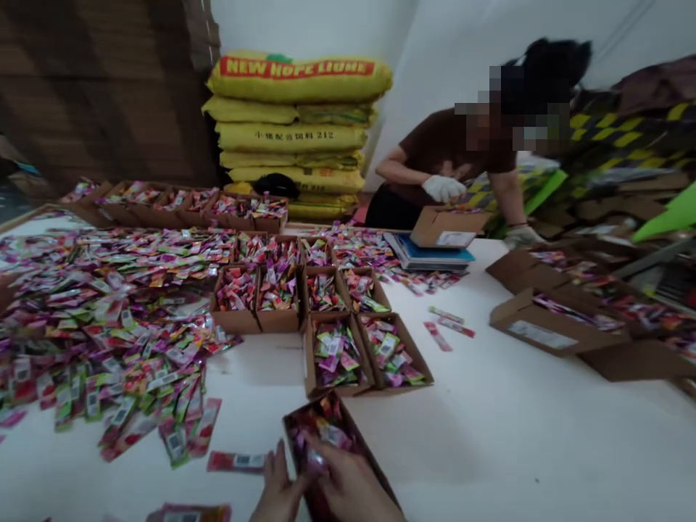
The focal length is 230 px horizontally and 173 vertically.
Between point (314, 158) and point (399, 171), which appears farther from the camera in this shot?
point (314, 158)

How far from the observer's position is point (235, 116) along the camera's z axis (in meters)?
1.165

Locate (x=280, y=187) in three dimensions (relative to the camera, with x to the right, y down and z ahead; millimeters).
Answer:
(-395, -563, 1253)

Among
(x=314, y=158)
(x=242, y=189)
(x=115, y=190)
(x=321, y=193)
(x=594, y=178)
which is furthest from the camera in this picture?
(x=594, y=178)

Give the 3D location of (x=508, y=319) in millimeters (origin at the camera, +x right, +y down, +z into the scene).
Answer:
(499, 252, 860)

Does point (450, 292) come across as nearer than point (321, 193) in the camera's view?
Yes

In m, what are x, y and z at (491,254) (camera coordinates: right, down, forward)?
(0.660, -0.040, 1.260)

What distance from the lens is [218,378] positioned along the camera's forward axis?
529 millimetres

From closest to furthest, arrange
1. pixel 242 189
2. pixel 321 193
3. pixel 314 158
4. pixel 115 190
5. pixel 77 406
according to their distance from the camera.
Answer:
pixel 77 406
pixel 115 190
pixel 242 189
pixel 314 158
pixel 321 193

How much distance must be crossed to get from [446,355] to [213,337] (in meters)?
0.688

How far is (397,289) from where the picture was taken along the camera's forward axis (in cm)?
94.0

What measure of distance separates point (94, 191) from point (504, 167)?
5.468ft

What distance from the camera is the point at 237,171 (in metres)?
1.382

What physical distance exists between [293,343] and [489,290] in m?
0.860

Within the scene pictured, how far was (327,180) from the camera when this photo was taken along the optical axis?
158.3 cm

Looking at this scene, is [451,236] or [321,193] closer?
[451,236]

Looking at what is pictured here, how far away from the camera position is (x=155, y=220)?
0.806 metres

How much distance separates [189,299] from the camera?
67.7 cm

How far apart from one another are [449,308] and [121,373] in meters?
1.019

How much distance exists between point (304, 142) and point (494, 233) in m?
2.446

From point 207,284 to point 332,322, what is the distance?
49.8 cm

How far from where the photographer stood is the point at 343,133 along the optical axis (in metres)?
1.365

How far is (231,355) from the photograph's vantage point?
1.904ft
